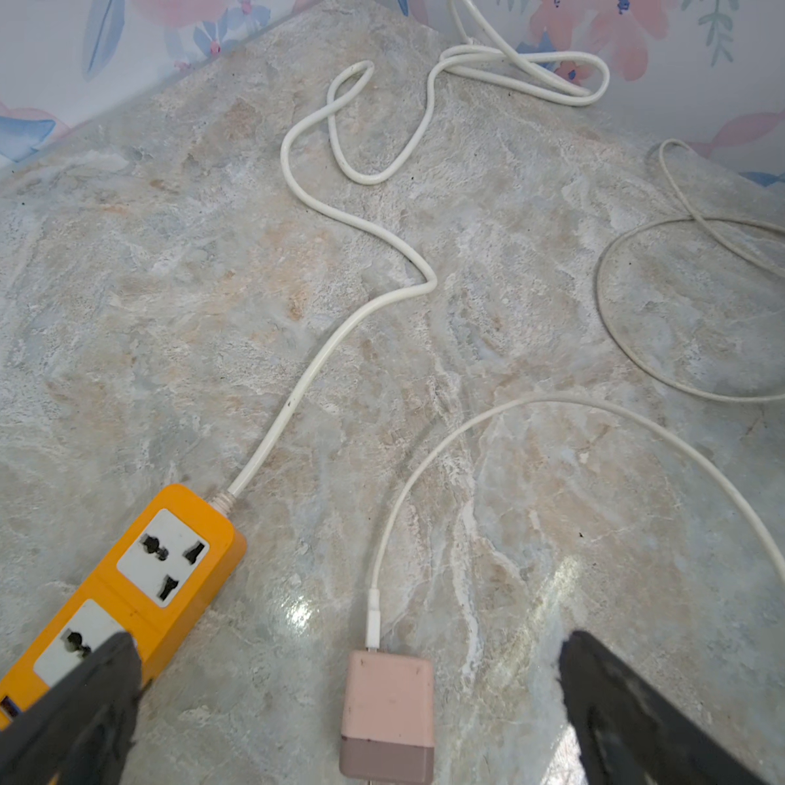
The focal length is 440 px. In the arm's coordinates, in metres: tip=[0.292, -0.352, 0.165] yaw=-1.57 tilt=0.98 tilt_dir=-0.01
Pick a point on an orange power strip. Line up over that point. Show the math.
Orange power strip: at (148, 591)
Going straight down, the gripper lands at: (352, 657)
Gap right in the image ≈ -0.099 m
Gap up in the image ≈ 0.027 m
Image right, in the arm's axes = (cos(yaw), sin(yaw)) = (cos(-1.57), sin(-1.57)) = (0.001, -1.000)
Image up, in the arm's axes = (-sin(yaw), cos(yaw)) = (1.000, 0.001)
Move = gap right × image right + gap up × image up = -0.099 × (0.001, -1.000) + 0.027 × (1.000, 0.001) = (0.027, 0.099) m
Target = tip + move = (0.292, -0.352) + (0.027, 0.099) = (0.319, -0.253) m
Length of the move = √(0.027² + 0.099²) = 0.103 m
Lined up already (within 0.02 m)? 0.103 ≥ 0.02, so no
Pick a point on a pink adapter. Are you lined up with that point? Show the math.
Pink adapter: at (386, 714)
Going straight down, the gripper lands at: (352, 657)
Gap right in the image ≈ 0.016 m
Gap up in the image ≈ -0.021 m
Image right, in the arm's axes = (cos(yaw), sin(yaw)) = (cos(-1.57), sin(-1.57)) = (0.001, -1.000)
Image up, in the arm's axes = (-sin(yaw), cos(yaw)) = (1.000, 0.001)
Move = gap right × image right + gap up × image up = 0.016 × (0.001, -1.000) + (-0.021) × (1.000, 0.001) = (-0.021, -0.016) m
Target = tip + move = (0.292, -0.352) + (-0.021, -0.016) = (0.271, -0.368) m
Length of the move = √((-0.021)² + (-0.016)²) = 0.026 m
Lined up (within 0.02 m)? 0.026 ≥ 0.02, so no
